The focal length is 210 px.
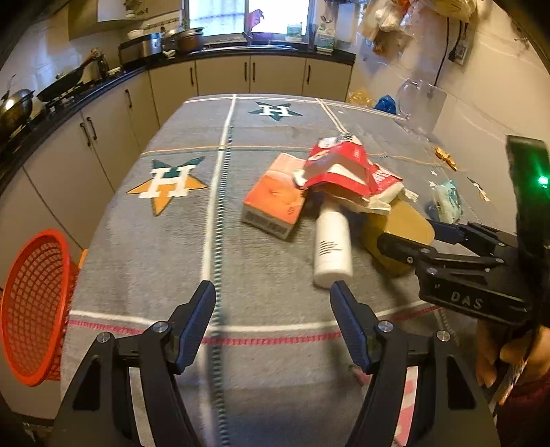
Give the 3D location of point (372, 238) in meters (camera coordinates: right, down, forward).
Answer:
(0.089, 0.009, 0.177)

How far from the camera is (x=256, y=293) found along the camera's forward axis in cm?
15.6

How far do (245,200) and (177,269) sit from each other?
0.269 ft

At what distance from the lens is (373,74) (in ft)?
2.843

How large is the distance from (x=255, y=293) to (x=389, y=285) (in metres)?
0.120

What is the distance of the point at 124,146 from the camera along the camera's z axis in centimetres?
93.8

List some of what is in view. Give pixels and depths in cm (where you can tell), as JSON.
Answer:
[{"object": "window", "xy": [247, 15]}, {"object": "white bottle", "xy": [331, 246], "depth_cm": 15.6}]

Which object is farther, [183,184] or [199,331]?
[183,184]

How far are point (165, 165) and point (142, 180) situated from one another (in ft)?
0.126

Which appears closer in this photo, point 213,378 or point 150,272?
point 213,378

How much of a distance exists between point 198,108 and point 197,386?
1.545 ft

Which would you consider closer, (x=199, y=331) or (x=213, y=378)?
(x=199, y=331)

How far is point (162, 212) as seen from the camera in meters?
0.198

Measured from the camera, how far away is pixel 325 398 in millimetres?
107

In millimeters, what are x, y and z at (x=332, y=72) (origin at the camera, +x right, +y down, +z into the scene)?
(405, -1082, 1125)

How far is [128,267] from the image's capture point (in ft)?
0.506

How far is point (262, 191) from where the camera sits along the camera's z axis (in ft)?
0.617

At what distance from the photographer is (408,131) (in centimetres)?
41.7
